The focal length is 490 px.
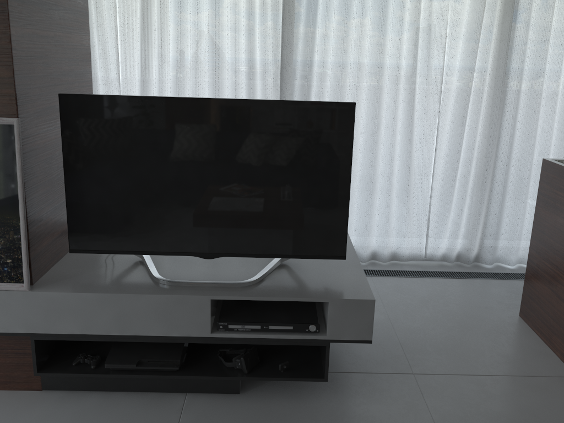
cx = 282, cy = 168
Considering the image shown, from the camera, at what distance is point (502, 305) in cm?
303

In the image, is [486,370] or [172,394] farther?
[486,370]

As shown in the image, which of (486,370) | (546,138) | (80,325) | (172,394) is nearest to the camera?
(80,325)

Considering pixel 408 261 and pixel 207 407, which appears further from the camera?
pixel 408 261

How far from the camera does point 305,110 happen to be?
2.03 m

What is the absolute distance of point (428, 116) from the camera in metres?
3.37

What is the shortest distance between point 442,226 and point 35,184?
2686mm

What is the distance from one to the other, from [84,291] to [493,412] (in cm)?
181

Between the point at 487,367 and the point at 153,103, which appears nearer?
the point at 153,103

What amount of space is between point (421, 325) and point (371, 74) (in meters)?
1.64

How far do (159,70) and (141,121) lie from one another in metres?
1.38

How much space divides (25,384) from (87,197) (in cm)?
87

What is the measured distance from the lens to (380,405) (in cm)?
212

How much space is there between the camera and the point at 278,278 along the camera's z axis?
216 cm

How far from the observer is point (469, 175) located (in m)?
3.46

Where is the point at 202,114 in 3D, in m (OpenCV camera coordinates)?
(-0.33, -0.22, 2.03)

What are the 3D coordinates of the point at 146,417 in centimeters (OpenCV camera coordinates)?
(-56, 103, 200)

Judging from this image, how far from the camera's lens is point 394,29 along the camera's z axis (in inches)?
129

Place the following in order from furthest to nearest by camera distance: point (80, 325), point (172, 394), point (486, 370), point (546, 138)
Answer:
1. point (546, 138)
2. point (486, 370)
3. point (172, 394)
4. point (80, 325)

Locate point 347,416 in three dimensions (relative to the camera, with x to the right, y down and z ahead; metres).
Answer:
(0.28, 1.04, 2.05)

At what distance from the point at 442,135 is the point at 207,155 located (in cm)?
197

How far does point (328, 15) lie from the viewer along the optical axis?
10.6 feet

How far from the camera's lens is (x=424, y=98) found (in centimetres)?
334
